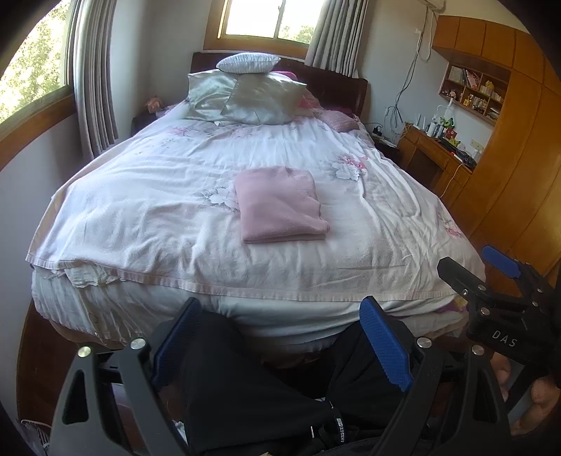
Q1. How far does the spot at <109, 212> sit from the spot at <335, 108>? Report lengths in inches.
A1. approx 82.5 inches

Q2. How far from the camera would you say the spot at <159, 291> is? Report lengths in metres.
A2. 0.422 metres or so.

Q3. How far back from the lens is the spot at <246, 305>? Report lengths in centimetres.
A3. It's 46.4 centimetres away.

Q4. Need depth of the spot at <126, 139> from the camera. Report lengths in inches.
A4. Around 58.3 inches.

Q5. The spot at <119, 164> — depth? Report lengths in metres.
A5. Approximately 0.577 metres.

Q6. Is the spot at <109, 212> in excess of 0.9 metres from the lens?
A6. No

